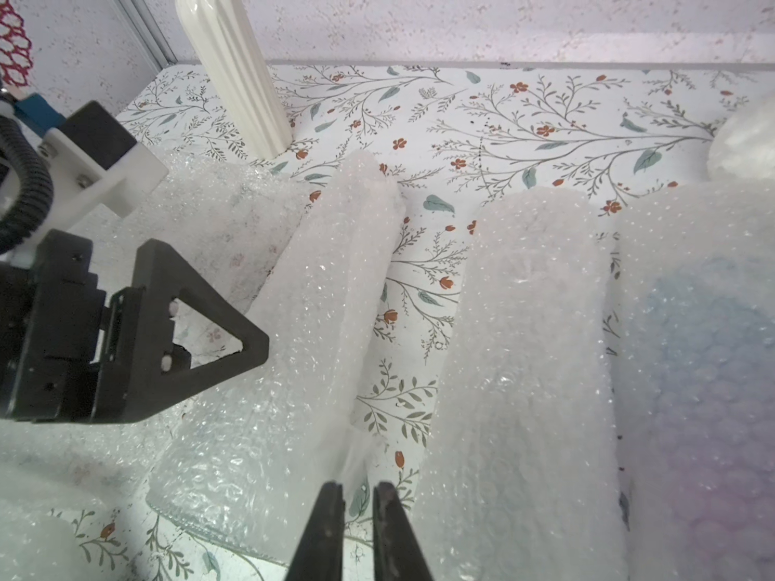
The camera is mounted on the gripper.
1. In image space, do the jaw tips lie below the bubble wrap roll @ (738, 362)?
yes
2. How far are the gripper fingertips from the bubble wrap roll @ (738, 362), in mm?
184
